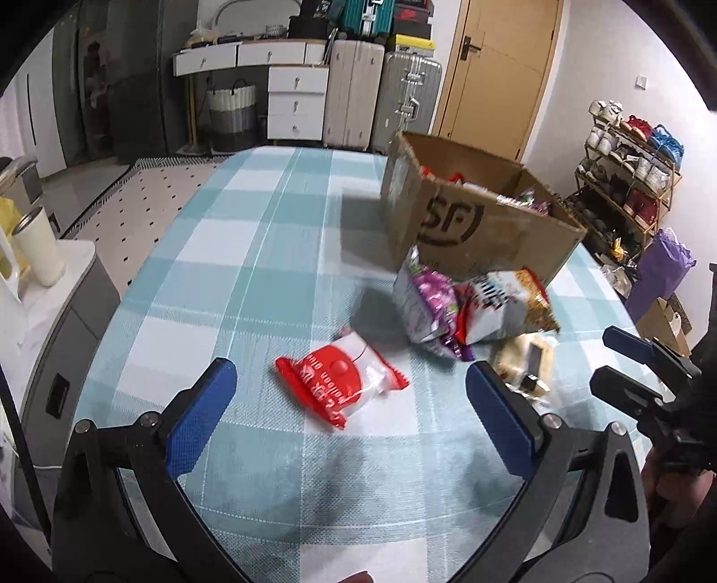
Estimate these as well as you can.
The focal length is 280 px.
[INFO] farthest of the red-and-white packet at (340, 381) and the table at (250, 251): the table
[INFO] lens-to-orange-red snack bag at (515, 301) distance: 22 cm
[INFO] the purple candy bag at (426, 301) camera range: 19 cm
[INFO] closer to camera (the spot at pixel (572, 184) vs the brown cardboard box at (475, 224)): the brown cardboard box at (475, 224)
